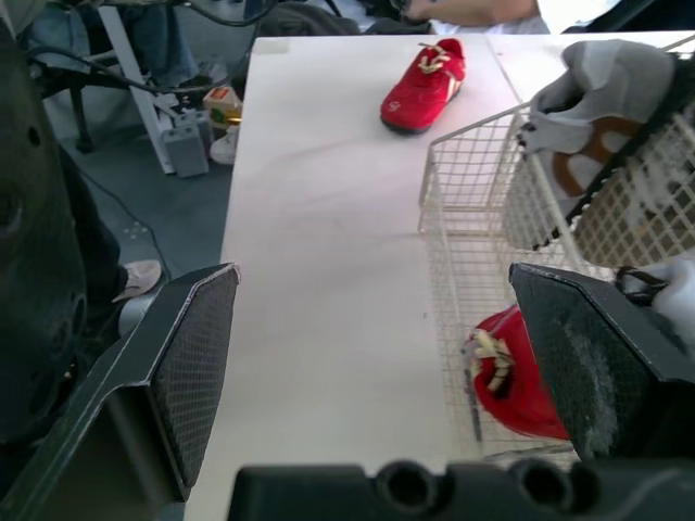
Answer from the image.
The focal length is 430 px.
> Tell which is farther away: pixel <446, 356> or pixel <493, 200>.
The more distant is pixel <493, 200>.
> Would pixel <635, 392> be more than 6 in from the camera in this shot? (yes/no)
no
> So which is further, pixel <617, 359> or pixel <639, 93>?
Pixel <639, 93> is further.
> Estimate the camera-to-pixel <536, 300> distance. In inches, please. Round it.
4 in.
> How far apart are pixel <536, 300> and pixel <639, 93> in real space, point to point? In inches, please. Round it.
9 in or so.
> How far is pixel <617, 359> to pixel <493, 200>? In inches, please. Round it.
15 in
